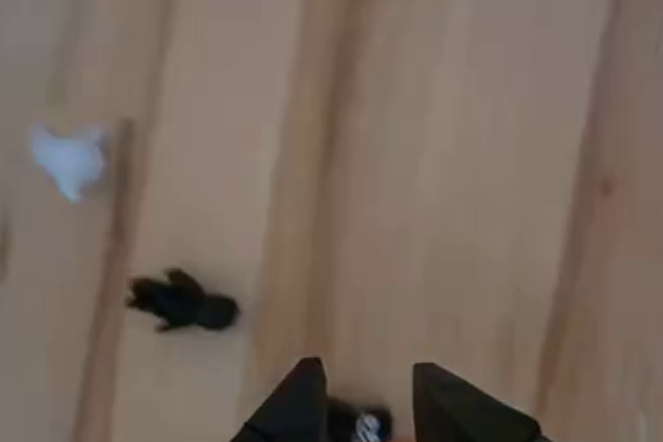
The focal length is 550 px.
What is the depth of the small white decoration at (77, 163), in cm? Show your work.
Actual size ≈ 2.2 cm
Edge pixels: (39, 163), (105, 163)
Size in the image = 105 - 39 = 66 px
Distance = focal length · actual size / size in the image = 550 · 2.2 / 66 = 18.3 cm
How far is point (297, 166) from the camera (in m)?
0.173
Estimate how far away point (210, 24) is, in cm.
17.4
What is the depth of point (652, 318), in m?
0.165
